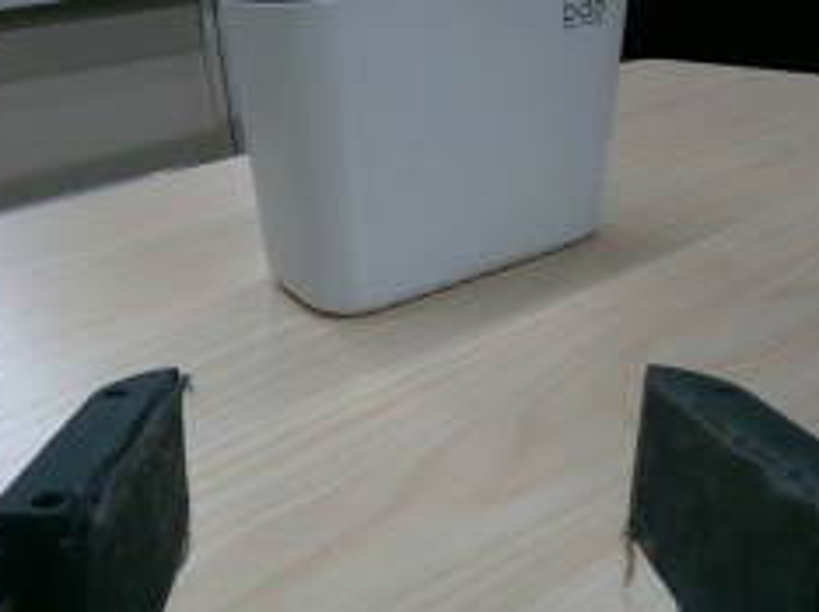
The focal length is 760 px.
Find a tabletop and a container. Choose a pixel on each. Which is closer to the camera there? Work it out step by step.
Tabletop: at (400, 522), depth ≈ 19.0 cm
Container: at (425, 117), depth ≈ 25.4 cm
Depths: 19.0 < 25.4
Closer to the camera: tabletop
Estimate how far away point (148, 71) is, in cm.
146.4
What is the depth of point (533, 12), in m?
0.257
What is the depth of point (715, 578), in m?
0.084
